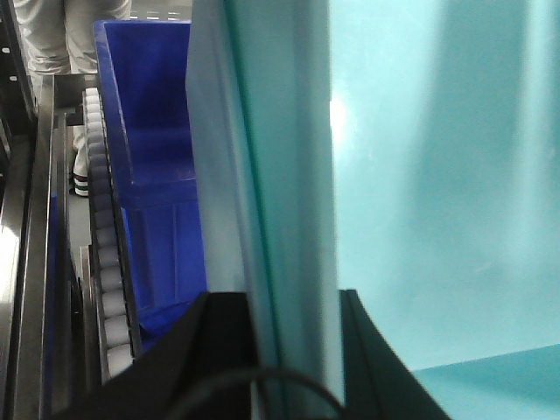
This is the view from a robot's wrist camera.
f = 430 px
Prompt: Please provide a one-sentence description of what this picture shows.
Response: The picture shows a close view of a pale cyan plastic bin above a dark gripper, with a deep blue bin, a track of whitish rollers and metal rails behind it, and part of a person in pale trousers at the top left.

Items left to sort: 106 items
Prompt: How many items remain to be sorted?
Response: There are 106 items left to sort.

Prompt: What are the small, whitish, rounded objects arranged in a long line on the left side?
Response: Rollers on a track.

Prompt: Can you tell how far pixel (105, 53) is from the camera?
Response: 25.9 inches.

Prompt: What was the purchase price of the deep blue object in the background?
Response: The photo cannot show its price.

